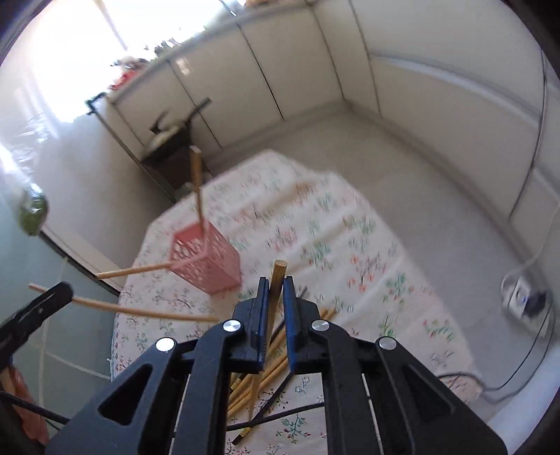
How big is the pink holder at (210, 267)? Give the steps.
Real size ≈ 12.8 cm
Opposite edges: (176, 231), (230, 288)
Apparent size = √((230 − 176)² + (288 − 231)²) = 79 px
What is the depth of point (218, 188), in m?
0.54
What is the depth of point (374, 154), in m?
0.82
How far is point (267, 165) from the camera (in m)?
0.53
